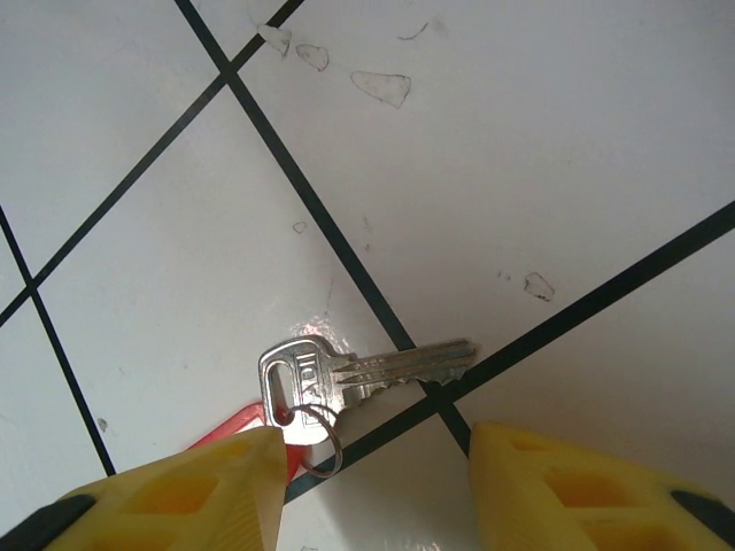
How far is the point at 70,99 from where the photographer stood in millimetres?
146

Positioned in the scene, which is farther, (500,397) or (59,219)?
(59,219)

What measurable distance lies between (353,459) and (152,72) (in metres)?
0.122

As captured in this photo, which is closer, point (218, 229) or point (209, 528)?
point (209, 528)

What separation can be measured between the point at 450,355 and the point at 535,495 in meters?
0.036

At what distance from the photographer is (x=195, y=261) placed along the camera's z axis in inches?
4.89

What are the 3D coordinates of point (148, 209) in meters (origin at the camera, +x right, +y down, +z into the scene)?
(-0.064, -0.021, 0.131)

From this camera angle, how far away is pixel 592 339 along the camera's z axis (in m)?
0.086

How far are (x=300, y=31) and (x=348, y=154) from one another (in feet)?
0.116

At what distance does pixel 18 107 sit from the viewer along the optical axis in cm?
15.7

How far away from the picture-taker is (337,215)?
108 mm

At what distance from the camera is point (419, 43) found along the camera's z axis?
0.101 m

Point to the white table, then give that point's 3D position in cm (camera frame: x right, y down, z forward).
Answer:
(551, 138), at (3.7, -2.8, 9.0)

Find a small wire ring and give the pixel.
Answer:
(327, 443)

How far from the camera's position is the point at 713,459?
7.8 cm

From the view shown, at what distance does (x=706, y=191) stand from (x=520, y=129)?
0.114 ft

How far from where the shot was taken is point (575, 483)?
0.233 ft

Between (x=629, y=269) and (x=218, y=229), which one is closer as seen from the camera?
(x=629, y=269)

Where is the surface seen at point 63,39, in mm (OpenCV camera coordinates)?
(-100, -79, 148)
